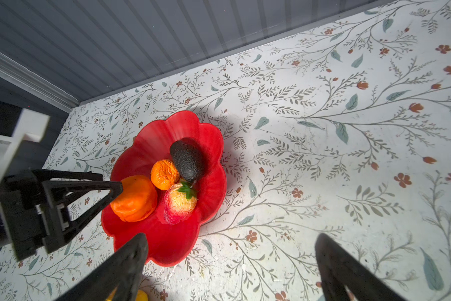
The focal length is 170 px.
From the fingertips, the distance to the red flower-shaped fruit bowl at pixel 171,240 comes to 22.0 centimetres.
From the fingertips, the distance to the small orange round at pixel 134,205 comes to 24.6 centimetres.
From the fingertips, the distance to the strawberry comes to 19.1 centimetres.
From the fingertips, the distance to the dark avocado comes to 21.3 centimetres.
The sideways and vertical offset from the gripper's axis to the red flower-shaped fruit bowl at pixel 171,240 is 9.5 centimetres left and 16.1 centimetres down.
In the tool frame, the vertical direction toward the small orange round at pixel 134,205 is down.
